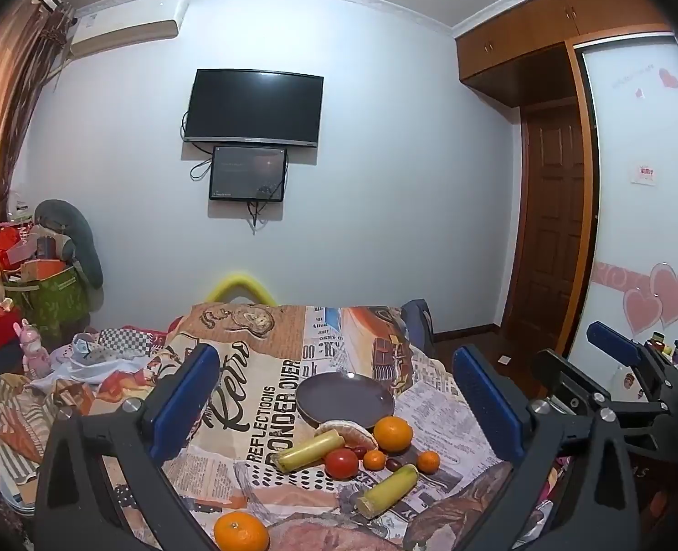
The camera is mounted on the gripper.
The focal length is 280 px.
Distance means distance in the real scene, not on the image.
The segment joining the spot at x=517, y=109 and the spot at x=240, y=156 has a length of 7.4 feet.
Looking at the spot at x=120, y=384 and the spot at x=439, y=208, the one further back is the spot at x=439, y=208.
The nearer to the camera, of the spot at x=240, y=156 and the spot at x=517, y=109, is the spot at x=240, y=156.
